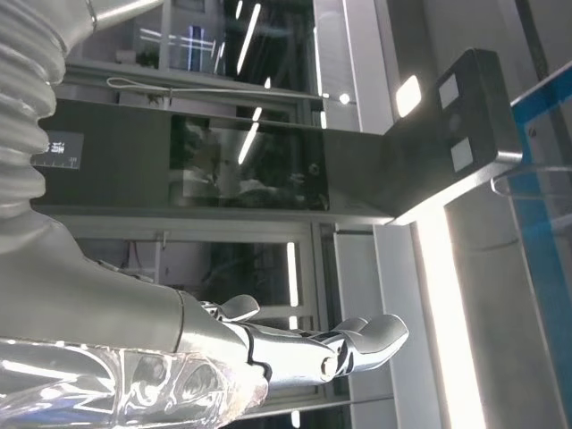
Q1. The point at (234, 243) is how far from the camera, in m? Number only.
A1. 3.452

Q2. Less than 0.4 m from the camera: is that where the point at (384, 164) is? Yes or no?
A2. no

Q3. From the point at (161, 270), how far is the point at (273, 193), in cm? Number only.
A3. 288.6

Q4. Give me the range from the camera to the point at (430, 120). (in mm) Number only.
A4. 543

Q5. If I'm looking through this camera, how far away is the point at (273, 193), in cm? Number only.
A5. 59.0

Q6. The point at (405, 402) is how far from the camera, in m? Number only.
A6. 2.721

